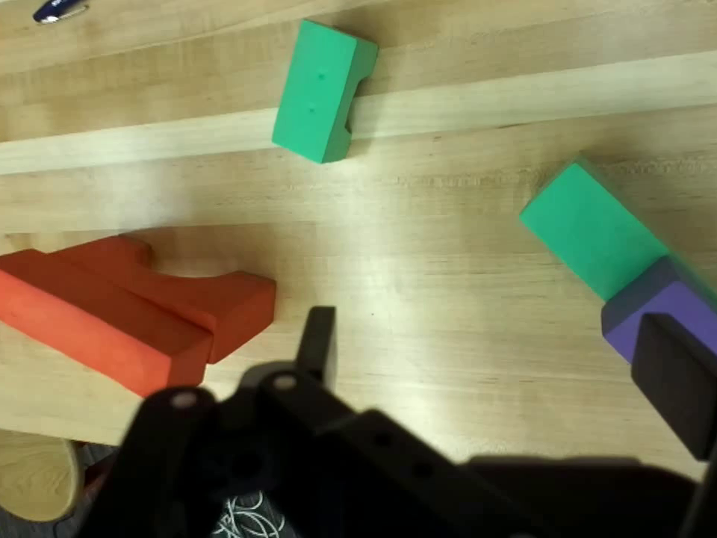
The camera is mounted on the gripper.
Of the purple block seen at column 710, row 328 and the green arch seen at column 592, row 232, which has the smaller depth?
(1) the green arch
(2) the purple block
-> 2
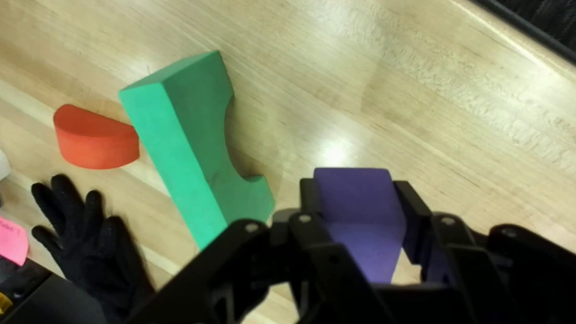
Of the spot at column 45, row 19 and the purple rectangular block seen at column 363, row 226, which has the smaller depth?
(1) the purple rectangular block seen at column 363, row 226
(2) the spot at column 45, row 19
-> 1
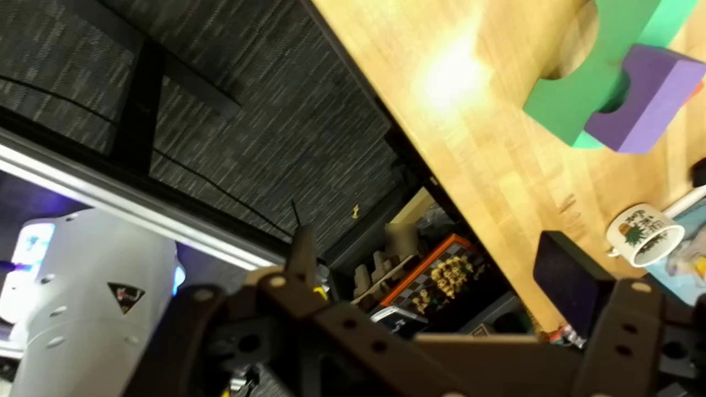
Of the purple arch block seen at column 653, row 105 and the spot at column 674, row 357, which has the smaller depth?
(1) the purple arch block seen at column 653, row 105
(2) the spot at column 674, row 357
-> 2
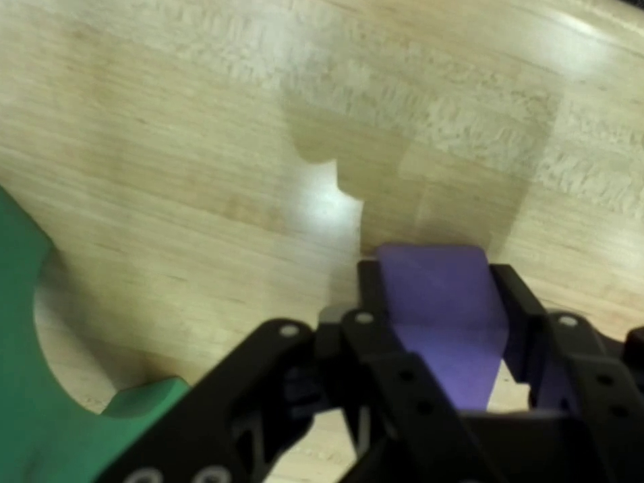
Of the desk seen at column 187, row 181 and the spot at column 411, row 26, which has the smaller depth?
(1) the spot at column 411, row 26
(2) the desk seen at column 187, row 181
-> 1
